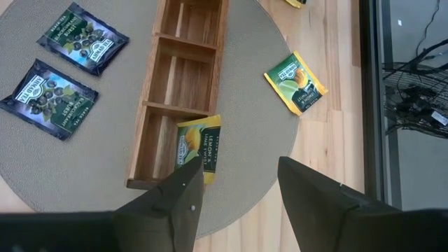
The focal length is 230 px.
* **horizontal and vertical TCP correction for the long wooden tray at (184, 84):** Left by 2in, then up by 0in.
* **the long wooden tray at (184, 84) along-axis distance ahead of gripper:** 7in.
